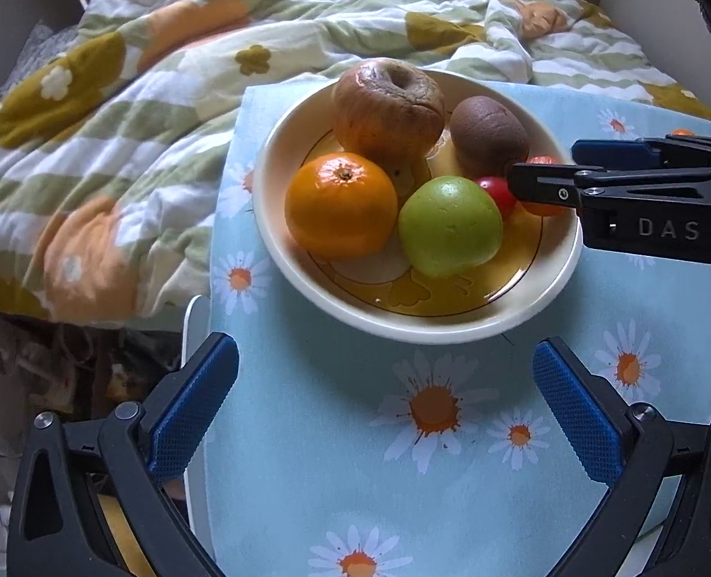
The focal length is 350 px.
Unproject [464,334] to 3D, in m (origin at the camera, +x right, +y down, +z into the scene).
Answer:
(0.048, 0.021, 0.151)

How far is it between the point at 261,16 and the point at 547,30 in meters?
0.700

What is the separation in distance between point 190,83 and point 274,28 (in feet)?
0.630

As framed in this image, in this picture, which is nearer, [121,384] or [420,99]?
[420,99]

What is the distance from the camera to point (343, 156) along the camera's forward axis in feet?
0.554

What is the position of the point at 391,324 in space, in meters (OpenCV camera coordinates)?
(0.016, 0.016, 0.156)

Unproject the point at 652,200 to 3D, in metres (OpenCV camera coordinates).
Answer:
(0.088, -0.022, 0.074)

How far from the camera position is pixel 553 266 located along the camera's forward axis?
171 millimetres

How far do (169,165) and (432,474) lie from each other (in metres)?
0.520

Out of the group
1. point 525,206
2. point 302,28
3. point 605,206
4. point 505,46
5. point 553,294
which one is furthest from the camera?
point 302,28

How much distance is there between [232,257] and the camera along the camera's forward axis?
0.672ft

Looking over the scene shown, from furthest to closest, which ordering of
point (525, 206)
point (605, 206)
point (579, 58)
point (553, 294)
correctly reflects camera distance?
point (579, 58) > point (525, 206) > point (553, 294) > point (605, 206)

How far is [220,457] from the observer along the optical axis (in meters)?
0.165

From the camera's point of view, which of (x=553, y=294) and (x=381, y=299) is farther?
(x=381, y=299)

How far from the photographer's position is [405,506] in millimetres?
155

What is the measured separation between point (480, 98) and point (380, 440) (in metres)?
0.220

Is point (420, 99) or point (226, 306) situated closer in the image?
point (420, 99)

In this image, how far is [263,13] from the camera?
0.575 m

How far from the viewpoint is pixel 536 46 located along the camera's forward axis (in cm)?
59.3

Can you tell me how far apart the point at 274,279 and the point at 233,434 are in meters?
0.092

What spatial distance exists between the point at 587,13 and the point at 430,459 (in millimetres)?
1240

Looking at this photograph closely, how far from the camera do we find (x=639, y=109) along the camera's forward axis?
0.855ft

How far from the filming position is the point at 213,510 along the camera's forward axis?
154 mm
